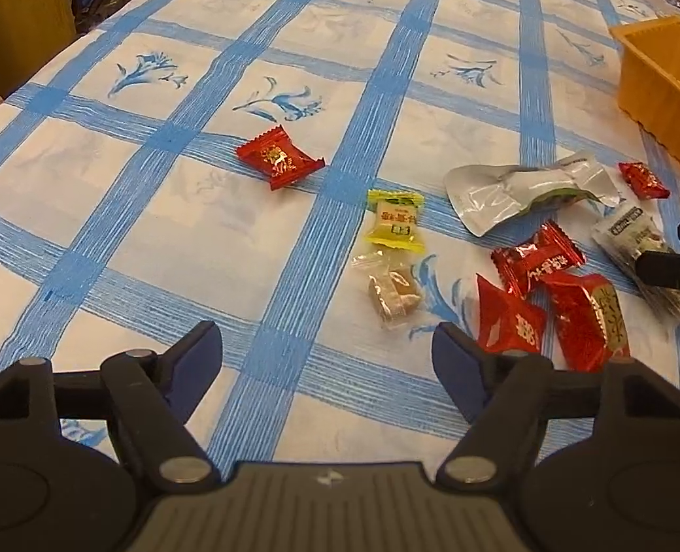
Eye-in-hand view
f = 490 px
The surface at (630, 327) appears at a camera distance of 253mm.
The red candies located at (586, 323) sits 224mm from the camera.
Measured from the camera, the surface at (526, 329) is 215mm away.
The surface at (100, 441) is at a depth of 191mm.
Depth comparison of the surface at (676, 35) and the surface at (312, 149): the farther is the surface at (676, 35).
